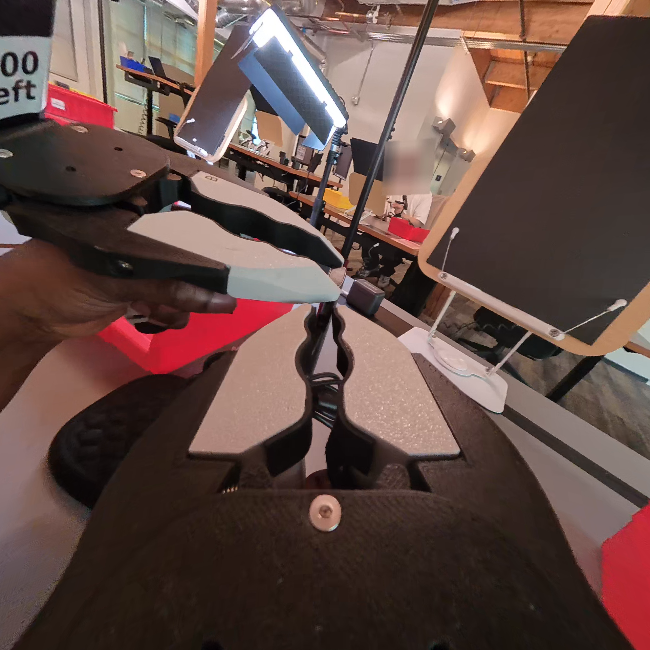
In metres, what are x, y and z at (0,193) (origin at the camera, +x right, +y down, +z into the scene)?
(-0.116, -0.047, 0.097)

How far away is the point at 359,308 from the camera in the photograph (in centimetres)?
64.7

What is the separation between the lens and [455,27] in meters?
3.714

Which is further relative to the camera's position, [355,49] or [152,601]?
[355,49]

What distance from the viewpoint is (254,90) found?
7.767 ft

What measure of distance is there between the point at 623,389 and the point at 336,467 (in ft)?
13.887

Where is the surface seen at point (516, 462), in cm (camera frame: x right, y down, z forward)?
(4.4, 3.1, 6.2)

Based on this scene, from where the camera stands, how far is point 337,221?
2392 millimetres

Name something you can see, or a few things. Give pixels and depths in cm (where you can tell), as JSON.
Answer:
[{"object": "black board", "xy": [562, 176], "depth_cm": 43.2}, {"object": "white stand", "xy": [460, 369], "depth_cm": 55.0}, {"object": "thin black usb-c cable", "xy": [326, 387]}]

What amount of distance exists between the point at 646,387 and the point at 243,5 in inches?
284.77

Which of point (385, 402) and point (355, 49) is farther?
point (355, 49)

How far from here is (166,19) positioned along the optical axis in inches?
184.56

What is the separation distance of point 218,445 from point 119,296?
10.2 cm

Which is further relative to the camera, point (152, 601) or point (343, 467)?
point (343, 467)

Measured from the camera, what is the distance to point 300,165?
11.881 ft

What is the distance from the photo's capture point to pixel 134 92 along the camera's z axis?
14.626ft

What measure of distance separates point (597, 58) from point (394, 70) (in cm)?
533.2

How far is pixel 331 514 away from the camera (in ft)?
0.171
